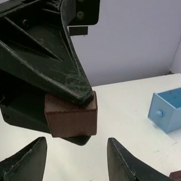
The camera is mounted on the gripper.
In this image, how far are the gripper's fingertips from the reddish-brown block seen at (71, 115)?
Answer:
About 2.8 cm
